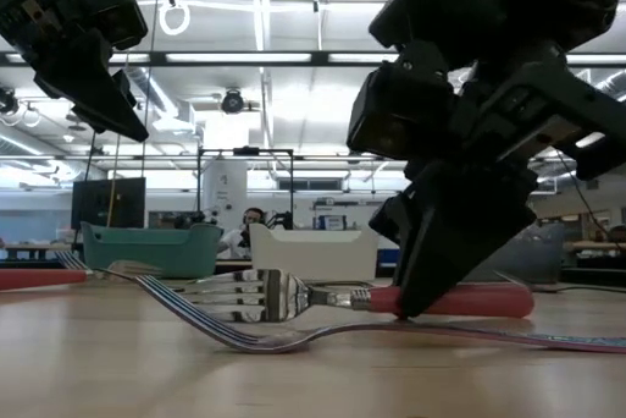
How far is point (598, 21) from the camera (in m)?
0.276
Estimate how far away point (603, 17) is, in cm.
27.8
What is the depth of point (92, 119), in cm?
36.1
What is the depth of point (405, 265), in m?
0.236
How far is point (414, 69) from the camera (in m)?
0.223
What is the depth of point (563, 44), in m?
0.279
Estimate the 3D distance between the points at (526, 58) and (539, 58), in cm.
1.0
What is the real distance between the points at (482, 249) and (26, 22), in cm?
34.4
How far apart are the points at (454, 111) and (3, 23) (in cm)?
29.4
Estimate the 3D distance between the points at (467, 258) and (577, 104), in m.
0.088
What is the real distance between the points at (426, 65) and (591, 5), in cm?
13.3
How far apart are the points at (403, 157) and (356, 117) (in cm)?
4.6
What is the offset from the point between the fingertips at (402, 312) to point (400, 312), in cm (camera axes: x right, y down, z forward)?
0.1, 0.1, 0.5
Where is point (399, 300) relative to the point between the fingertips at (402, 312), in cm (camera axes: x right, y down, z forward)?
-0.3, -0.8, -0.4
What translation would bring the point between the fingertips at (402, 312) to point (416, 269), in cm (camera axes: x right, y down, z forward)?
0.6, -2.4, -0.6
